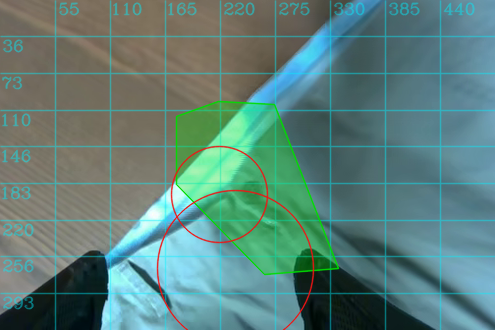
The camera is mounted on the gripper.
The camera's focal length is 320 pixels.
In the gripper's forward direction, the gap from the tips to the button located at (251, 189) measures 5.9 inches.
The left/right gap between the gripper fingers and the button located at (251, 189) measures 1.6 inches right.
